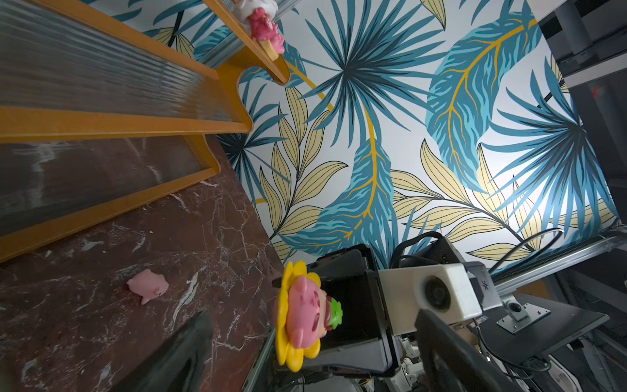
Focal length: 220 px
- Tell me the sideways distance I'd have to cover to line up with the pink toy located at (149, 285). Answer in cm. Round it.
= left: 23
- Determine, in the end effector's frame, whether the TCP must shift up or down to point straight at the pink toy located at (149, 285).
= down
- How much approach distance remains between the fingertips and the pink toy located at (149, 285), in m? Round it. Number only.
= 0.16
